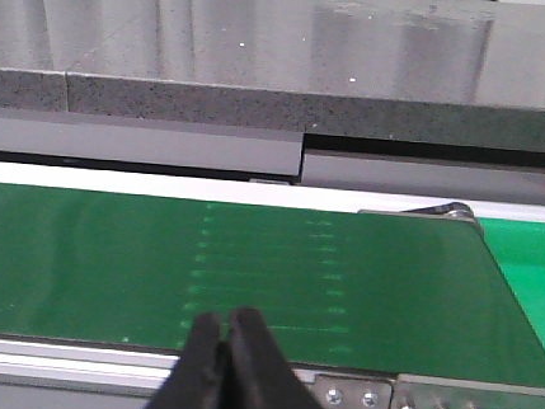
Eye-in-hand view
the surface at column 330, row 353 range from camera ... 11.4 inches
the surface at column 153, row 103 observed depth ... 22.1 inches
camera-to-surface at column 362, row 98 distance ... 22.0 inches
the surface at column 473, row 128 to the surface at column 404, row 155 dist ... 2.6 inches
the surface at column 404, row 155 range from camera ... 23.7 inches
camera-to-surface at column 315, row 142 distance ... 23.6 inches
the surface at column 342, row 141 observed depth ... 23.5 inches
